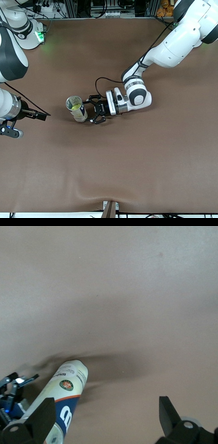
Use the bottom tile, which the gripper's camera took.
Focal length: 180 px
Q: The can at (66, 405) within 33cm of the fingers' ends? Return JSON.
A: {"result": true}
